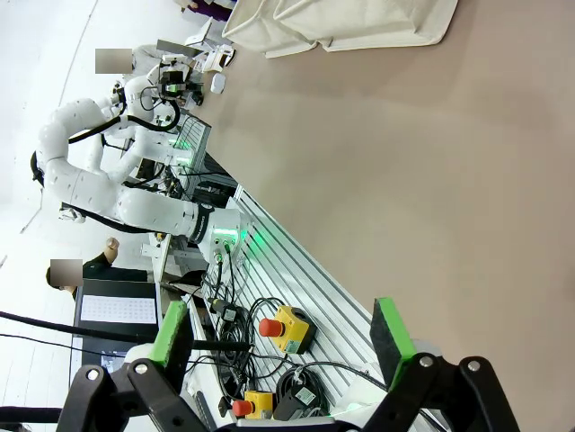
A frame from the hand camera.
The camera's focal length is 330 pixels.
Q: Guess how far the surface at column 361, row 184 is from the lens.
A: Maybe 39.6 centimetres.
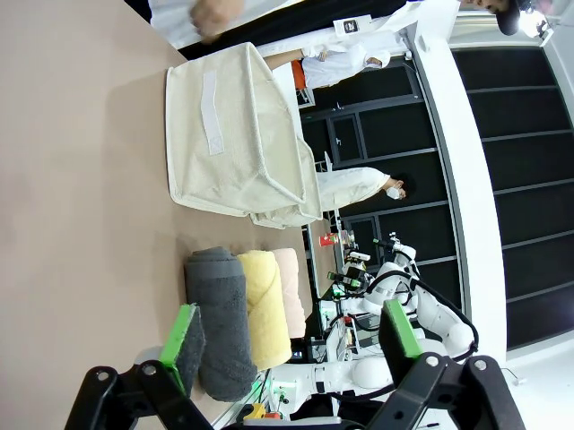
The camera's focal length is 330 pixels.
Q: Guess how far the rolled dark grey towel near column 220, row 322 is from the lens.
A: Maybe 38.7 centimetres.
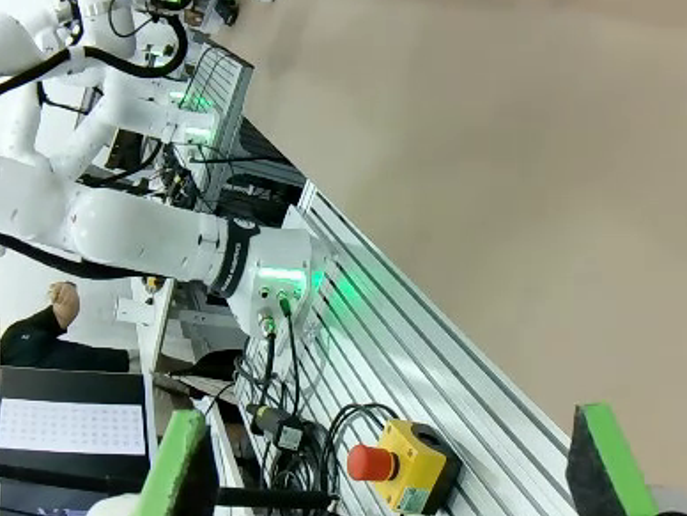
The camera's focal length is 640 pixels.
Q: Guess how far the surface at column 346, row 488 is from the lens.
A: Maybe 80.8 centimetres.
